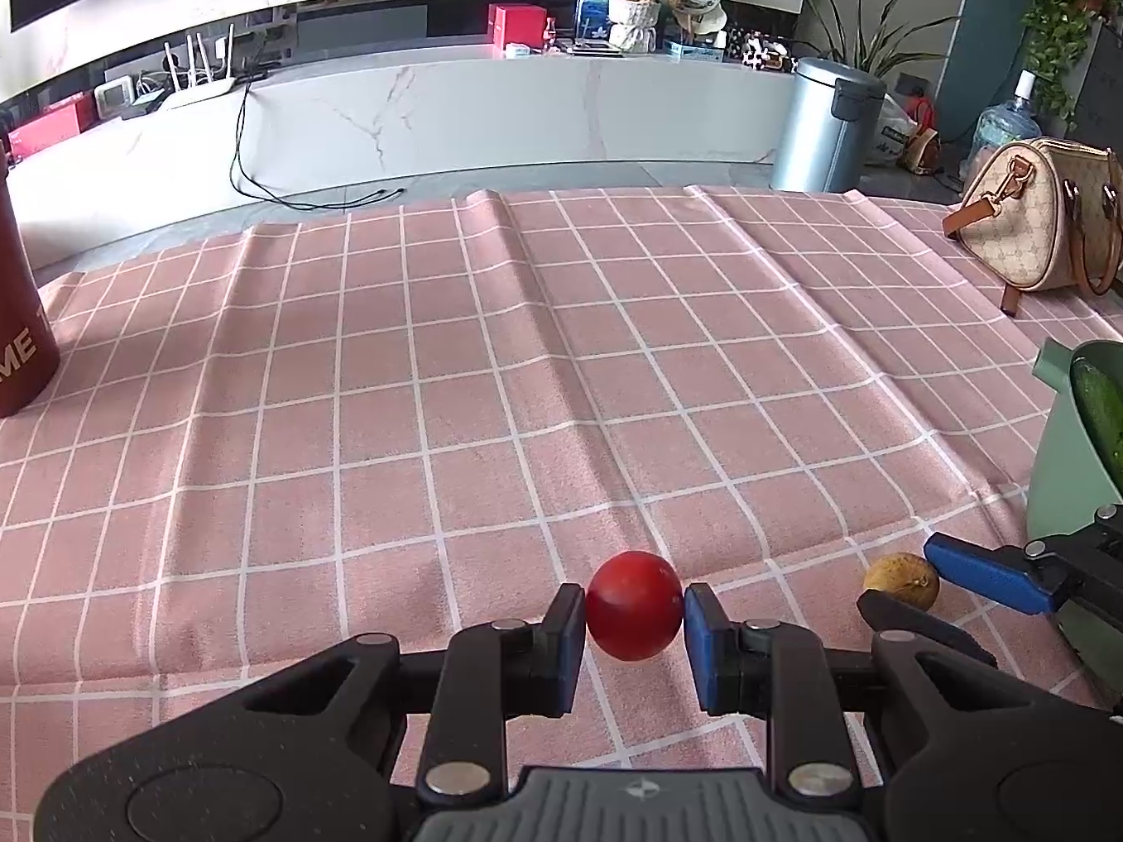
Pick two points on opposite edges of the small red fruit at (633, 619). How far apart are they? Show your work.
Physical span ≈ 2.8 cm
Edges: (633, 551), (633, 661)
Apparent span = 661 − 551 = 110 px
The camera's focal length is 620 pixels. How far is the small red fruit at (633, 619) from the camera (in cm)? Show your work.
Distance = focal length × physical span ÷ apparent span = 620 × 2.8 ÷ 110 = 15.8 cm
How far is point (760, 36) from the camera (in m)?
1.522
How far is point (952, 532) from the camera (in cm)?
24.4
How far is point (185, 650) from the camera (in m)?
0.160
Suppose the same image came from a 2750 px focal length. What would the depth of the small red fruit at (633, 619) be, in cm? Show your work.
Distance = focal length × physical span ÷ apparent span = 2750 × 2.8 ÷ 110 = 70.0 cm
